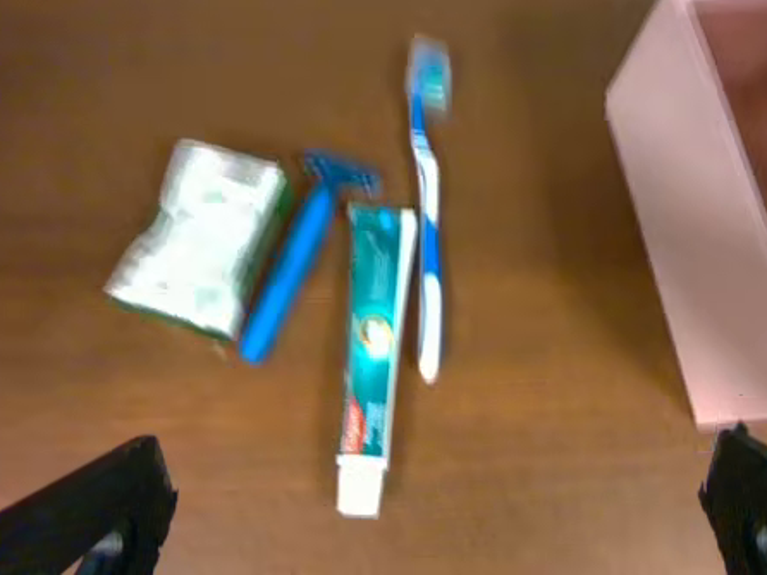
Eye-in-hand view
Question: Is the blue razor @ (291, 248) positioned less than 0.083 m from the arm's fingertips? Return a boolean.
Answer: False

Question: How far does the toothpaste tube @ (375, 352) sit to either side of the jaws? Answer in a sentence.
Answer: Laterally, the toothpaste tube @ (375, 352) lies away from the gripper tips by 0.031 m to the left.

Question: Would the hand remain short of the toothbrush @ (427, 214) following a 0.1 m forward move along its axis? Return a boolean.
Answer: True

Question: Is the green packet @ (198, 234) to the gripper's left or to its right? Answer in a sentence.
Answer: To reach the green packet @ (198, 234), the hand has to go left.

Question: Operator check: the container @ (717, 248) left or right of TCP? Answer in a sentence.
Answer: For alignment with the container @ (717, 248), the direction of travel is right.

Question: Is the toothbrush @ (427, 214) on the gripper's line, within 0.021 m? Return a boolean.
Answer: False

